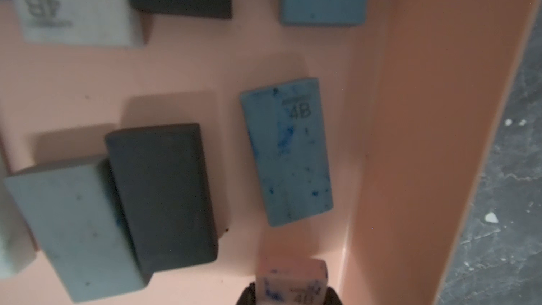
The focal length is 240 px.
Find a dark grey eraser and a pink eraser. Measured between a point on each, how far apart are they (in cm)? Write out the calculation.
Dark grey eraser: at (157, 156), depth ≈ 7.3 cm
Pink eraser: at (291, 280), depth ≈ 8.3 cm
Gap across the image ≈ 5.6 cm
Depth gap = 8.3 - 7.3 = 1.0 cm
Total distance = √(gap across the image² + depth gap²) = √(5.6² + 1.0²) = 5.7 cm
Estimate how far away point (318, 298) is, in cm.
8.5
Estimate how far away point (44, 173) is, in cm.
6.9
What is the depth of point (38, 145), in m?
0.078
